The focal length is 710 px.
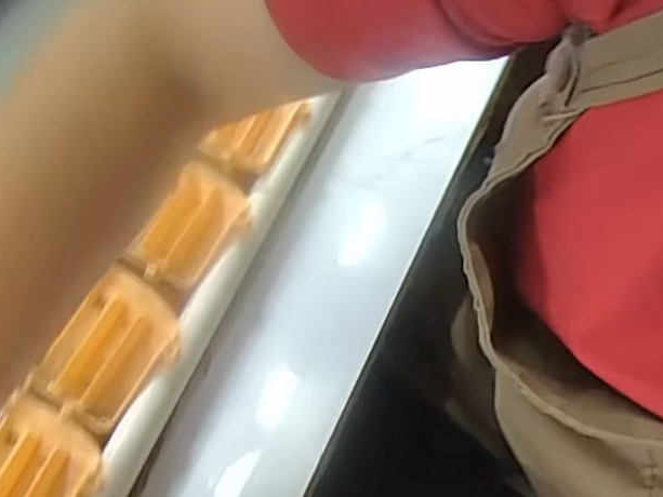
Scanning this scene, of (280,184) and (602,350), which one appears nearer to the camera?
(602,350)

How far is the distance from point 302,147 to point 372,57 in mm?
168

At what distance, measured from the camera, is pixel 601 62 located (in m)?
0.213

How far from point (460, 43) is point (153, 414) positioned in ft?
0.738

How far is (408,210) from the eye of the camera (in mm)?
455

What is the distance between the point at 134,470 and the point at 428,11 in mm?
247

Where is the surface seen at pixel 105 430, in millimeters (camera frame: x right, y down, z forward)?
(-108, 87, 339)

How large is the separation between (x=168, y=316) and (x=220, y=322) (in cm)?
2.8

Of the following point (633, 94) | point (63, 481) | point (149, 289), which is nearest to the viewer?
point (633, 94)

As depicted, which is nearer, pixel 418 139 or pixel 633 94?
pixel 633 94

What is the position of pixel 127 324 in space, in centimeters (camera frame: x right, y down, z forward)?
(-10.4, 3.9, 36.3)

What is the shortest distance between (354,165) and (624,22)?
24.2 centimetres

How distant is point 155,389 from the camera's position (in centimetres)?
34.5

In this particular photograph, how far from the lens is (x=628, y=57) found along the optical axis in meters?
0.203

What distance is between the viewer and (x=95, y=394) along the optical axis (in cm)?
34.7

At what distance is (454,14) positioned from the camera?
216 millimetres

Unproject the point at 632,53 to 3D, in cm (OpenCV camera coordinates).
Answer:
(8.5, -5.5, 20.1)

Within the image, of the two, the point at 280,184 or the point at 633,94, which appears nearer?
the point at 633,94

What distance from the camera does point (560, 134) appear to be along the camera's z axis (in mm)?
232

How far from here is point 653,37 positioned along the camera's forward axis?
7.58 inches

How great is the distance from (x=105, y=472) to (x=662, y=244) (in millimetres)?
256

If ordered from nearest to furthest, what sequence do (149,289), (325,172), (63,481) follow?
(63,481)
(149,289)
(325,172)

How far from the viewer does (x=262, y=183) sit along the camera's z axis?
0.400 m
